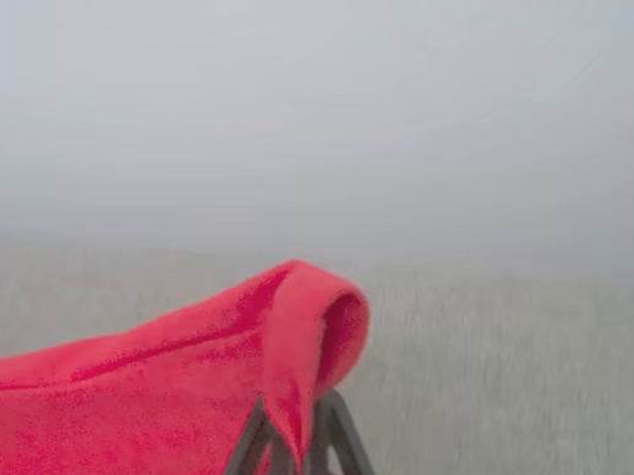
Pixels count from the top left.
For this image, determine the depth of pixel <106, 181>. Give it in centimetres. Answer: I'd say 50.4 cm.
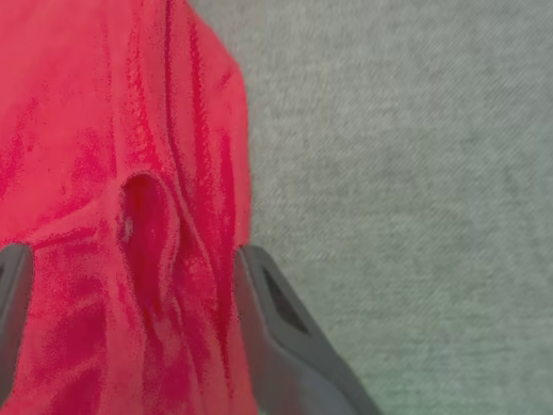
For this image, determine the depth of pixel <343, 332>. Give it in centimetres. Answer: I'd say 12.9 cm.
